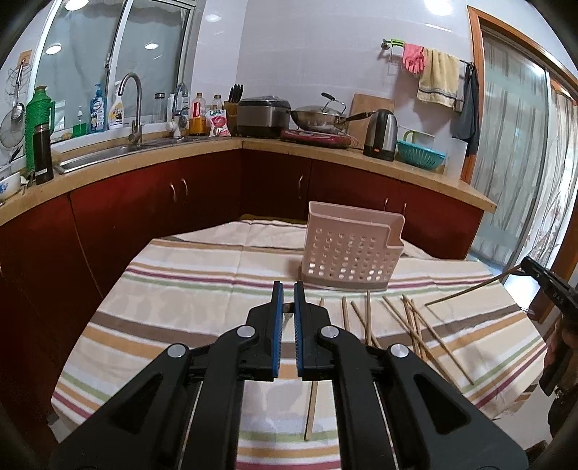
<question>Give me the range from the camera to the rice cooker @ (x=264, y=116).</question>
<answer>1025 mm</answer>
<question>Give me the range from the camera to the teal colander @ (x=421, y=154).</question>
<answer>876 mm</answer>
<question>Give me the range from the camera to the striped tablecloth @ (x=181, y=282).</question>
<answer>378 mm</answer>
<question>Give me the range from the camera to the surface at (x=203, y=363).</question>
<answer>60 mm</answer>
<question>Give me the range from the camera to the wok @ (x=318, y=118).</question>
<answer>958 mm</answer>
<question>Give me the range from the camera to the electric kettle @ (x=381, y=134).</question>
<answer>820 mm</answer>
